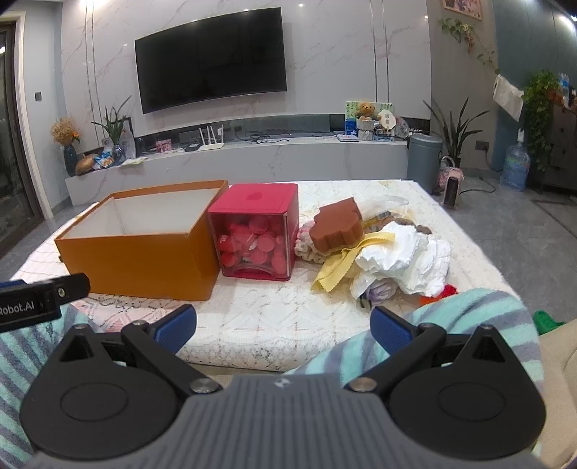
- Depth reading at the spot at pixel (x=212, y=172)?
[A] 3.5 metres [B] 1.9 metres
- B
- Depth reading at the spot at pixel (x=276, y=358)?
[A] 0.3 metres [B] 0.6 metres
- A
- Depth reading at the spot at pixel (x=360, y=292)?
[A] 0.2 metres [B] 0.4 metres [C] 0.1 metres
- B
